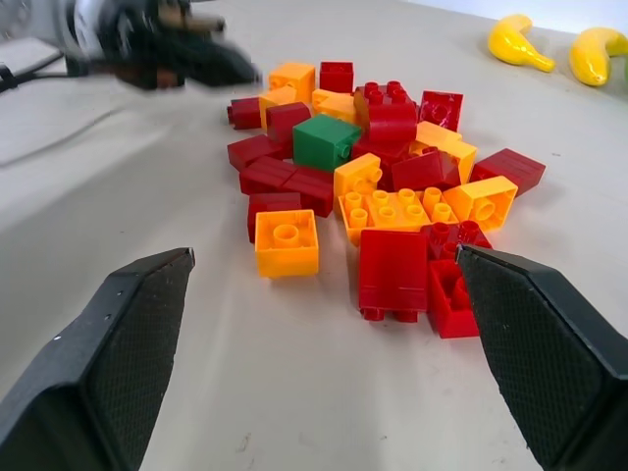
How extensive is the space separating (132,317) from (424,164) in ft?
0.665

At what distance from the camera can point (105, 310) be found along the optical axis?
0.216ft

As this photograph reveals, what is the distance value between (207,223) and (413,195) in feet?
0.411

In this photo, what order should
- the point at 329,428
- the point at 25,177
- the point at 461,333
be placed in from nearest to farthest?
1. the point at 329,428
2. the point at 461,333
3. the point at 25,177

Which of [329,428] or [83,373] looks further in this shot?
[329,428]

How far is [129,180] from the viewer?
0.905ft

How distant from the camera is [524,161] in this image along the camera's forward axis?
0.267 metres

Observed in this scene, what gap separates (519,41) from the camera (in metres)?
0.446

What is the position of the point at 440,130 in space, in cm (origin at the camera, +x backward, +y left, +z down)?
(-26.5, -9.0, -7.0)

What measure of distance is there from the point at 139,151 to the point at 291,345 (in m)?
0.214

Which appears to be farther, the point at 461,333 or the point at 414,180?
the point at 414,180

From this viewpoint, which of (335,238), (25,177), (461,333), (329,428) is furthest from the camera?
(25,177)

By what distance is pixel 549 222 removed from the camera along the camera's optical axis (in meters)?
0.240

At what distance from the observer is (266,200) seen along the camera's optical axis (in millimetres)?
229

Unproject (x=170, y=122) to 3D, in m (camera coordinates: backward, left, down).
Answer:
(-0.342, 0.122, -0.099)

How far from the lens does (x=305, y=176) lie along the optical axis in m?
0.249

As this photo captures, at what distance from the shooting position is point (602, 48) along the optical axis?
1.391ft

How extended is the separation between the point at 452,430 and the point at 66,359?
5.63 inches

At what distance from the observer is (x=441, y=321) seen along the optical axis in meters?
0.175

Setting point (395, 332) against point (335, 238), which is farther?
point (335, 238)

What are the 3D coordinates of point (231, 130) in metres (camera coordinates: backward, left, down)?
(-0.330, 0.066, -0.088)

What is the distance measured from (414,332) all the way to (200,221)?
0.142 m

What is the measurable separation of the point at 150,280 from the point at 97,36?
22.5 centimetres
